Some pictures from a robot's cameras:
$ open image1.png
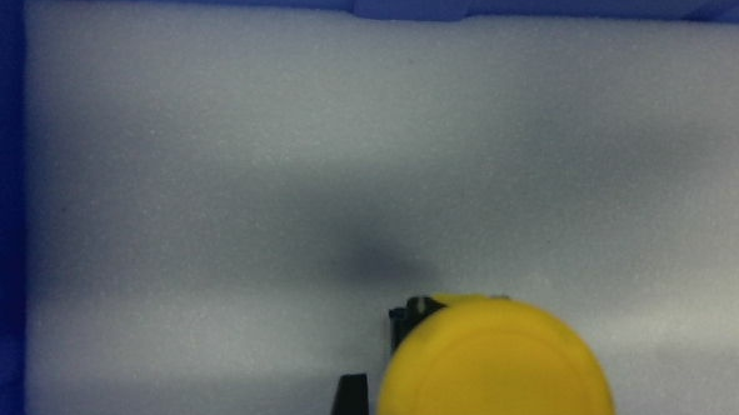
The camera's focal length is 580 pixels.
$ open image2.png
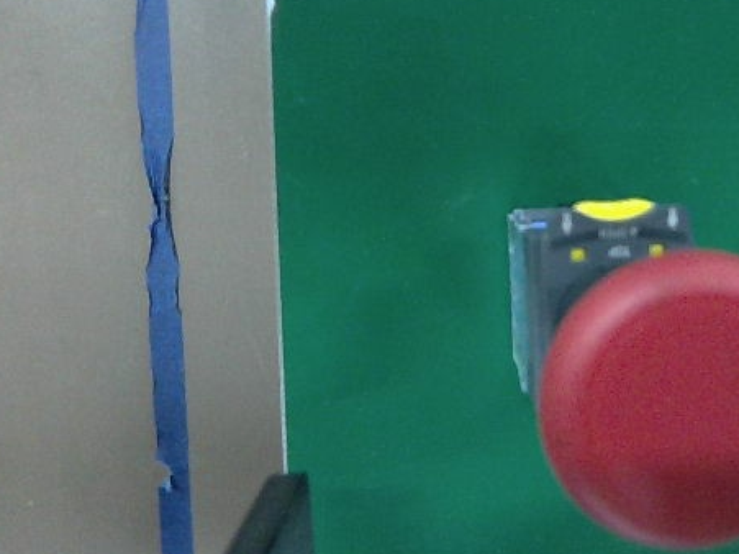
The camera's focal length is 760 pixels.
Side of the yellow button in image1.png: right.
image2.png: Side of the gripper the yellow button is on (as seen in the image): right
